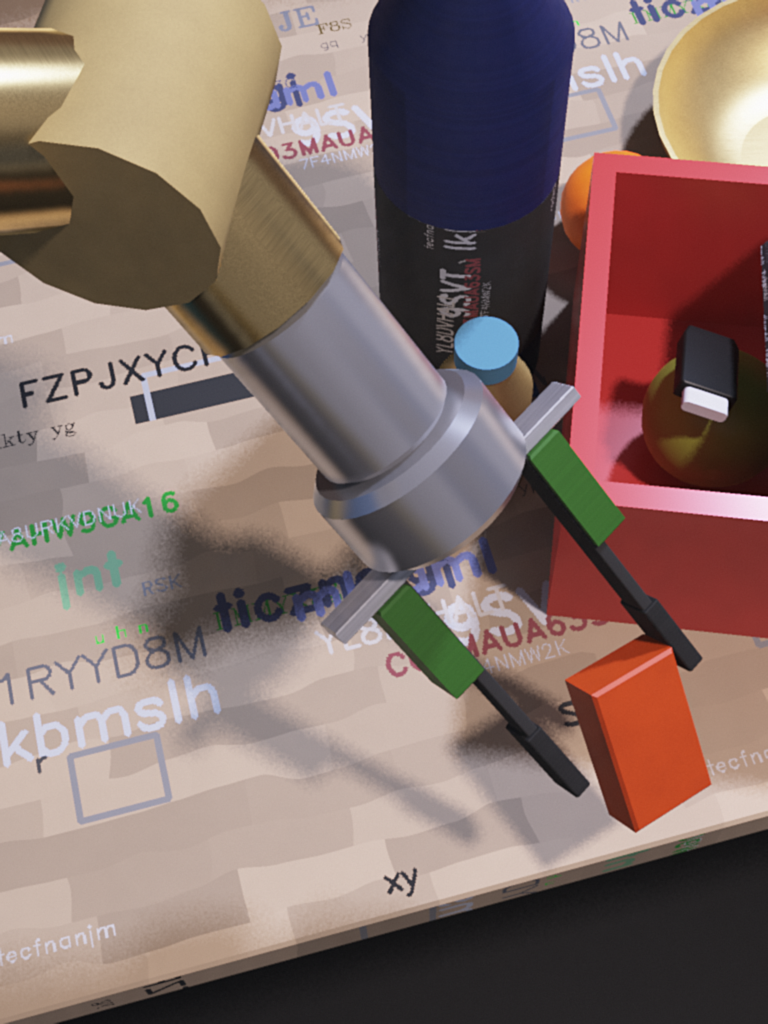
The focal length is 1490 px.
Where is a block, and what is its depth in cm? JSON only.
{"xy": [639, 731], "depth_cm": 58.6}
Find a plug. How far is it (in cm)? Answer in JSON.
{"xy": [706, 373], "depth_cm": 70.9}
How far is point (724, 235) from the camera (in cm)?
76.7
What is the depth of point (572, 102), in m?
0.92
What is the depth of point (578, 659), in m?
0.74
